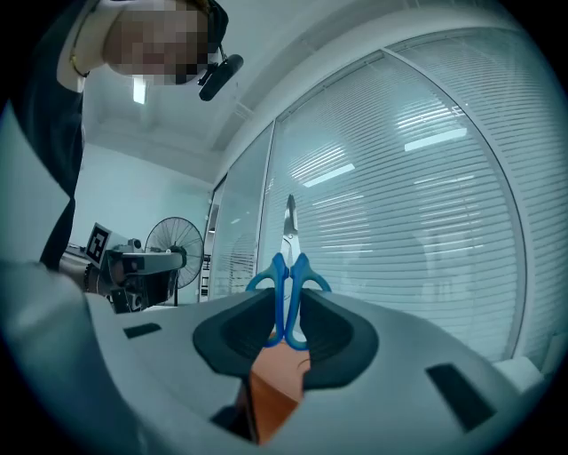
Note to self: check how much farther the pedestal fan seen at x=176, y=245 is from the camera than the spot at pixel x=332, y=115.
60.4 cm.
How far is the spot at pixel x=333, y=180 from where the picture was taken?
50.9 cm.
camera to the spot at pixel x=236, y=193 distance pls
122.6 cm.
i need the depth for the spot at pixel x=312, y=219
55.3 cm.
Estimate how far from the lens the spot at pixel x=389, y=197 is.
34.6 cm.
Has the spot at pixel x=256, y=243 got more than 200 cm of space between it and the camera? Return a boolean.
False
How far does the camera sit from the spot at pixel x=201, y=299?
182.1 cm.
